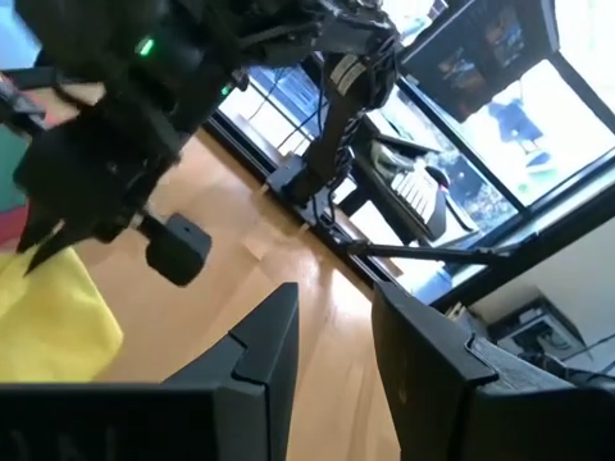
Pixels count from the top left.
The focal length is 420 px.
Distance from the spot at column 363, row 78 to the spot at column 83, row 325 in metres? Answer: 0.397 m
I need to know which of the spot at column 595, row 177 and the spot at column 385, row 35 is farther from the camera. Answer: the spot at column 595, row 177
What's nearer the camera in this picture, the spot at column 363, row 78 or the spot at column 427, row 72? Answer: the spot at column 363, row 78
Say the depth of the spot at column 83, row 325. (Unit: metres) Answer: 0.355 m
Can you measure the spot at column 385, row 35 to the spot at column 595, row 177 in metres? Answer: 3.380 m
